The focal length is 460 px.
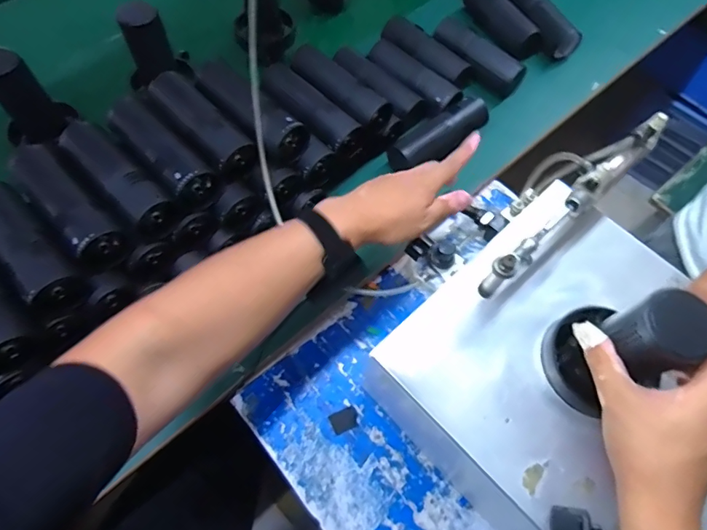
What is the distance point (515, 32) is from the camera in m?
0.811

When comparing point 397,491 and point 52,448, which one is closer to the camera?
point 52,448

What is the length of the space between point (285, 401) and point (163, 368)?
0.793 ft

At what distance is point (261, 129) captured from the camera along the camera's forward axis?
0.553 metres

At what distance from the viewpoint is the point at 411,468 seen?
1.781 feet

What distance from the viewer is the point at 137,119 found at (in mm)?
551

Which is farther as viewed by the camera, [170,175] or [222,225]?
[222,225]

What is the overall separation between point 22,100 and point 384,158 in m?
0.520

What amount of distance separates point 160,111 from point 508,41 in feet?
1.970

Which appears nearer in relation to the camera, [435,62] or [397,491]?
[397,491]

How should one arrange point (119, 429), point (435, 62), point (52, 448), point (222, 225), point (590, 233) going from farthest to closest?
point (435, 62) > point (222, 225) > point (590, 233) > point (119, 429) > point (52, 448)

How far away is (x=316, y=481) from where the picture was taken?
1.743ft

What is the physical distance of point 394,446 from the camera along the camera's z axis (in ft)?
1.812

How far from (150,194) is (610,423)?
1.561 ft

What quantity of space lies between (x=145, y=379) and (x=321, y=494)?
10.98 inches

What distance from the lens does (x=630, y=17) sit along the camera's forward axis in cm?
108.2

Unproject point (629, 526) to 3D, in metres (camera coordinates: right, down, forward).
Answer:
(0.190, 0.180, 0.319)

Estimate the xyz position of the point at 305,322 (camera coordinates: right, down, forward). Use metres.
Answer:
(-0.061, 0.073, 0.588)

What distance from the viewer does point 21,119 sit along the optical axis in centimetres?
68.5

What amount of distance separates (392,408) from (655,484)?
29.9 centimetres

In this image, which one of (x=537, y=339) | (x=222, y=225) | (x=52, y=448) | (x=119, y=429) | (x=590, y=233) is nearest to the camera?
(x=52, y=448)

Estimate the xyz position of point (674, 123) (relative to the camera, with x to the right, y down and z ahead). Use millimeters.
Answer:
(995, -438, 1441)

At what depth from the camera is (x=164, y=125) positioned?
0.553 m
